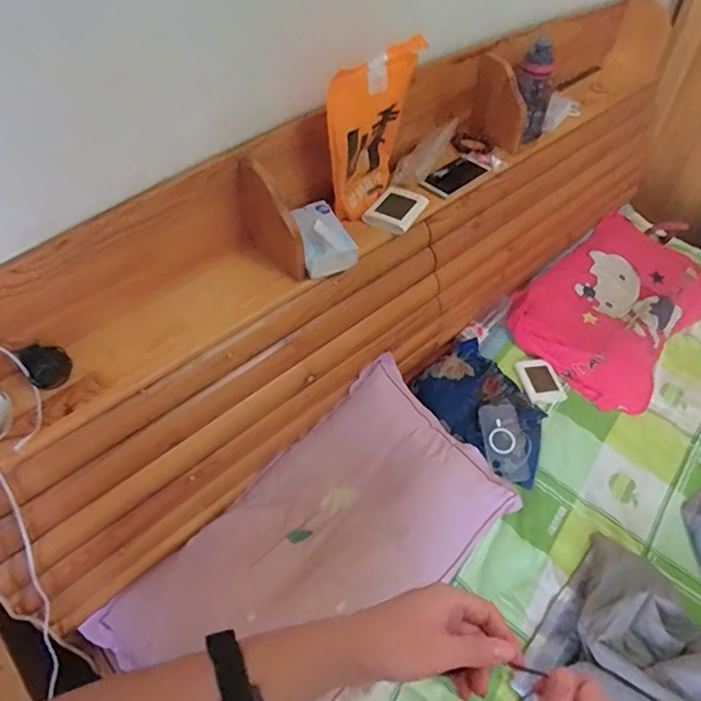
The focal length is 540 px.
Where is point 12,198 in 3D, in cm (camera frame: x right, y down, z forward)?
(-38.0, -17.1, 61.3)

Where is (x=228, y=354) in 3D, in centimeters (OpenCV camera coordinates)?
(-20.4, 0.7, 90.9)

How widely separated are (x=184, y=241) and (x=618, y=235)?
1.295 metres

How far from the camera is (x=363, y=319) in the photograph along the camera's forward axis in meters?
1.088

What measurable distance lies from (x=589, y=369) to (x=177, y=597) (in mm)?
1021

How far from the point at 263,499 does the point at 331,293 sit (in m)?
0.416

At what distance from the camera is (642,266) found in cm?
153.3

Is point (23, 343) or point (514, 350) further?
point (514, 350)

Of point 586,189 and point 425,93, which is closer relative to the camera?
point 425,93

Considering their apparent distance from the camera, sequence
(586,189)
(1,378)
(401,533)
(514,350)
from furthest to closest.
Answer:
(586,189) > (514,350) > (401,533) > (1,378)

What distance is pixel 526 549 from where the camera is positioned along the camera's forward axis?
104.9 centimetres

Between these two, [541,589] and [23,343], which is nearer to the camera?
[23,343]

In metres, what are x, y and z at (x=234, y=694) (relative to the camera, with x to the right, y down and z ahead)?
(-0.079, 0.232, 0.369)

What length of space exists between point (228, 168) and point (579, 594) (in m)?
0.952

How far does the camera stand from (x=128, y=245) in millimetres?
804

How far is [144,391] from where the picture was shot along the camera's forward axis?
0.820 meters

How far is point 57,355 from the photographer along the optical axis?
0.775 meters

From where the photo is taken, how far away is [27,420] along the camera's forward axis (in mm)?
748

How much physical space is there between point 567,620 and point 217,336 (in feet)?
2.526

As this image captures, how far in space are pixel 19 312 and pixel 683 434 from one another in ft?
4.336

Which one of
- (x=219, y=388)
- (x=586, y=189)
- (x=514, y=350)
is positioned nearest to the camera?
(x=219, y=388)

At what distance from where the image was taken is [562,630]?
928 mm

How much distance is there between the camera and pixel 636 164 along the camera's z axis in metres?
1.594
